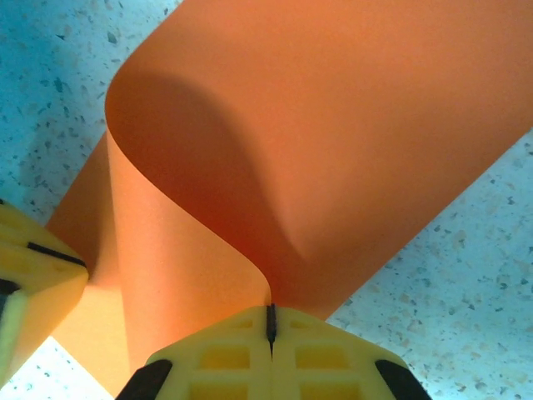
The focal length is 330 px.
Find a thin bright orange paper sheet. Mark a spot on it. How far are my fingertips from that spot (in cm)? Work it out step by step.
Where the fingertips would meet: at (272, 324), depth ≈ 9.3 cm
Thin bright orange paper sheet: at (287, 137), depth ≈ 9.8 cm
Forward = object depth − fingertip depth = 9.8 − 9.3 = 0.5 cm
Right of the fingertips ≈ 0.5 cm
Down from the fingertips ≈ -5.4 cm
Distance = √(forward² + right² + down²) = √(0.5² + 0.5² + (-5.4)²) = 5.4 cm
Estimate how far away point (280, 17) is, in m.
0.093
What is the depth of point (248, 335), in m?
0.072
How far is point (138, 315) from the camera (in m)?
0.111
